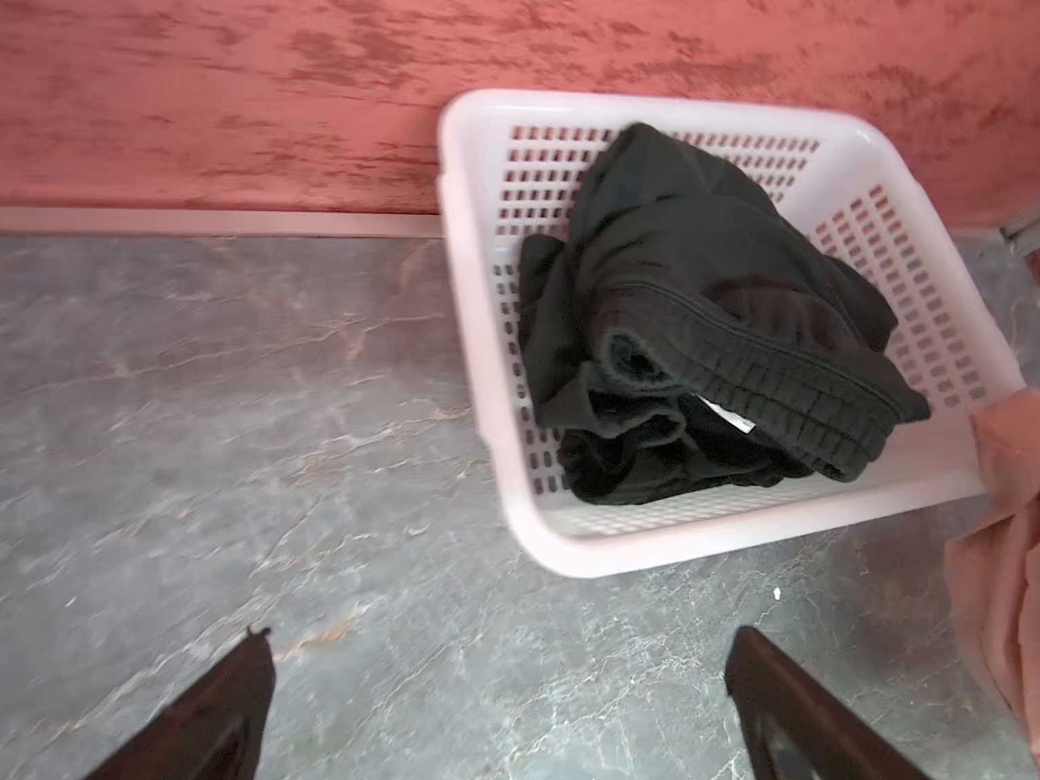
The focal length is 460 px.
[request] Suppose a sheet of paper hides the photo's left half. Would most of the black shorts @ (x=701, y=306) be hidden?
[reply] no
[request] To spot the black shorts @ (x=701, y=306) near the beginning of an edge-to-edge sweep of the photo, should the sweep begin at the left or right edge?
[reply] right
